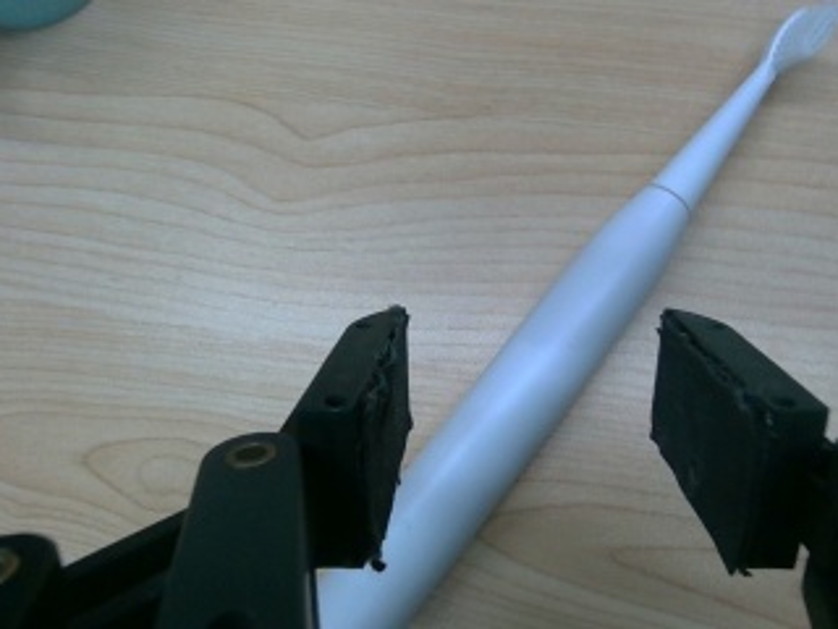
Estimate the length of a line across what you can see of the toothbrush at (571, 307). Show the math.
Physical span ≈ 2.4 cm
Edges: (548, 289), (614, 340)
Span in pixels = √((614 - 548)² + (340 - 289)²) = 83 px
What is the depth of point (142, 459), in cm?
17.7
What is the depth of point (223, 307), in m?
0.19
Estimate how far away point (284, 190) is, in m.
0.20
